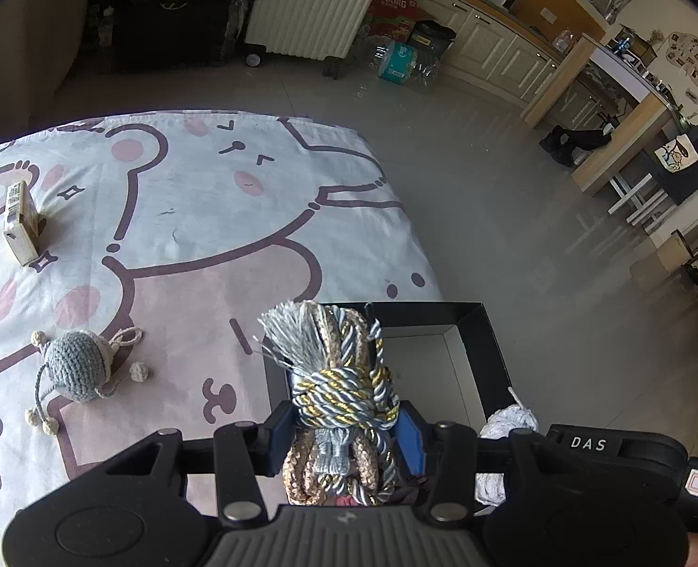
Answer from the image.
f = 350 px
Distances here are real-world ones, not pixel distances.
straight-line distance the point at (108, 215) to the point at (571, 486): 16 inches
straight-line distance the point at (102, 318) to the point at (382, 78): 52 inches
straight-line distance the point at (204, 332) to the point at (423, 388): 8 inches
